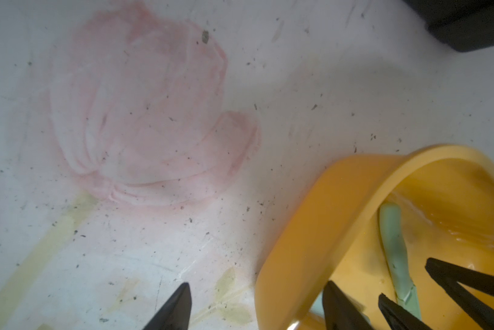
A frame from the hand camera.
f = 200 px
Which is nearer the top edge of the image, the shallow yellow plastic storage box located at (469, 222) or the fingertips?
the shallow yellow plastic storage box located at (469, 222)

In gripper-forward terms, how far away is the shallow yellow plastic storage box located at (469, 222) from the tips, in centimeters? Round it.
~7 cm

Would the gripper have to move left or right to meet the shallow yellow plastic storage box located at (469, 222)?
right

